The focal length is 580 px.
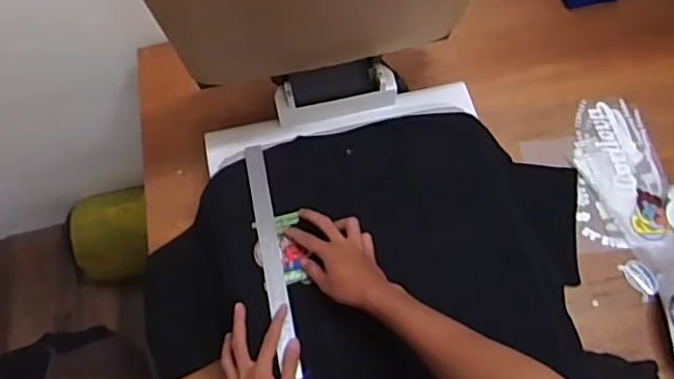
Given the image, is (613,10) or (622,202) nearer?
(622,202)

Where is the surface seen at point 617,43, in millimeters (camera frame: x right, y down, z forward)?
(522, -273, 1067)

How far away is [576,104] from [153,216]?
0.740 meters

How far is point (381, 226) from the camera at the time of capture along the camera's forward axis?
0.796 m

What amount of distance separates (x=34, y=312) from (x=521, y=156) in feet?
4.700

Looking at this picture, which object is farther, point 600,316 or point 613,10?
point 613,10

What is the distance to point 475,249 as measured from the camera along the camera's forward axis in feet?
2.401

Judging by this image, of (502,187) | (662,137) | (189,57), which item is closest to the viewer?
(189,57)

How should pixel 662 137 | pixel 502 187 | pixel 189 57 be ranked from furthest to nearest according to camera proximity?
pixel 662 137 > pixel 502 187 > pixel 189 57

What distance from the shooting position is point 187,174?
3.150ft

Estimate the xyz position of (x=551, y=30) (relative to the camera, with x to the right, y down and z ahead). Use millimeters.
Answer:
(386, -287, 1032)

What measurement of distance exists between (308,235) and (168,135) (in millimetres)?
378

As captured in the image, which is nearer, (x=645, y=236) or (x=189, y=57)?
(x=189, y=57)

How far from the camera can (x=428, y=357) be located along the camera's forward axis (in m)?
0.598

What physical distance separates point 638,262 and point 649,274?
0.023 m

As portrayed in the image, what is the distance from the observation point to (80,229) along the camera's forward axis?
161.5 cm

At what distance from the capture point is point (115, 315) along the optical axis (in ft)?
5.550

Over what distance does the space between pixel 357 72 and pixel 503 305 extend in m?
0.441

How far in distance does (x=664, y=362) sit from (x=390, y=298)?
1.434 feet

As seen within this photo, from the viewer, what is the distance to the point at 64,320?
5.516 ft

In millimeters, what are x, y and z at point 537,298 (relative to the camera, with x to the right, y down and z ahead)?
(261, 141, 768)

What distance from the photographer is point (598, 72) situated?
1038 mm

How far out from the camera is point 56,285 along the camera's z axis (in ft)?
5.530
